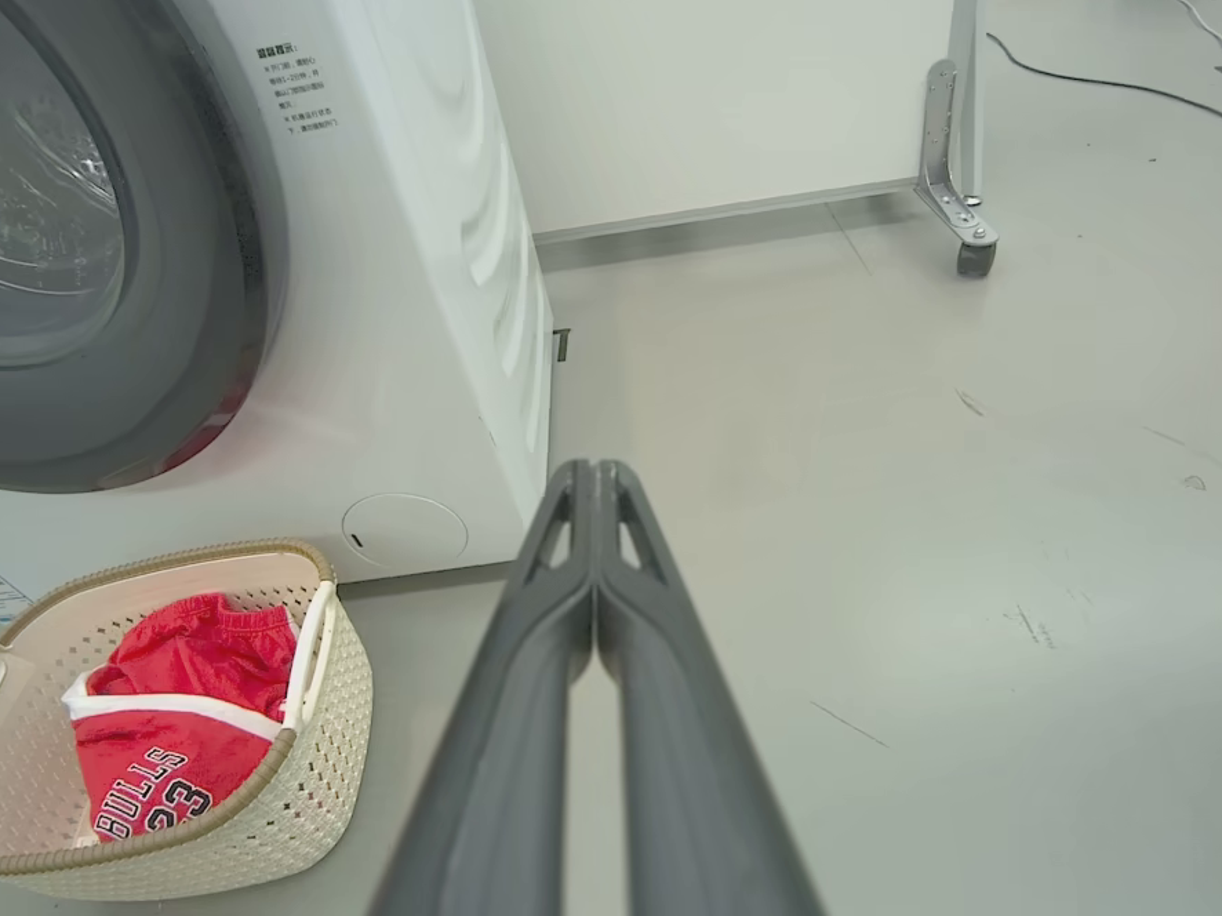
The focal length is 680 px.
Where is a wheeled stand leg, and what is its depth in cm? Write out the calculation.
Pixel: (937, 189)
Endpoints: (926, 89), (972, 277)
Size in pixels = √((972 - 926)² + (277 - 89)²) = 194 px
True size ≈ 25.2 cm
Distance from the camera = focal length × true size / size in pixels = 680 × 25.2 / 194 = 88.3 cm
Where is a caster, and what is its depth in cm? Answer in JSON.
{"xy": [974, 255], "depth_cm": 84.0}
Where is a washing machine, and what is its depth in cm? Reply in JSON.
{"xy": [116, 283], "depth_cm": 43.3}
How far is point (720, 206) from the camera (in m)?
0.983
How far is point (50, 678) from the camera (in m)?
0.525
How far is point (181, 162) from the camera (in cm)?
34.4
